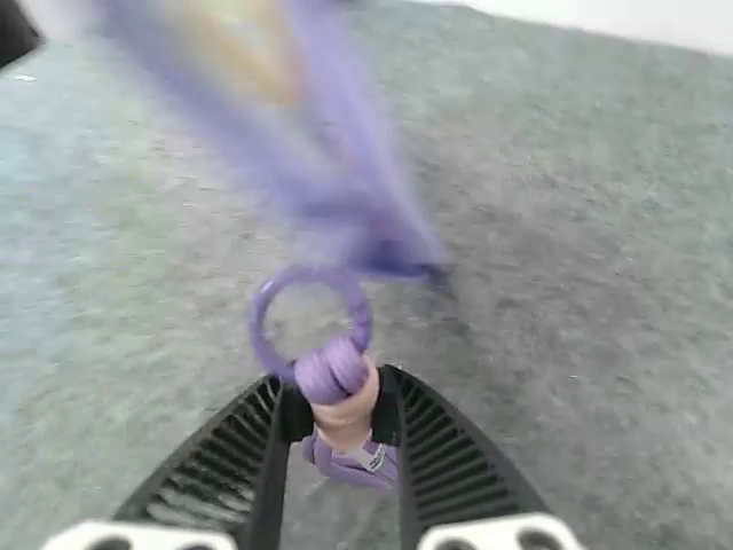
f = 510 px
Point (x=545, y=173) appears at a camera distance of 32.6 centimetres.
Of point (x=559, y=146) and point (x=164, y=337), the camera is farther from point (x=559, y=146).
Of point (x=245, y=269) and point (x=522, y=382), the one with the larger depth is point (x=245, y=269).
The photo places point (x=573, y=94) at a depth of 37.0 centimetres.
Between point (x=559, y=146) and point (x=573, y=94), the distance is 5.8 centimetres.
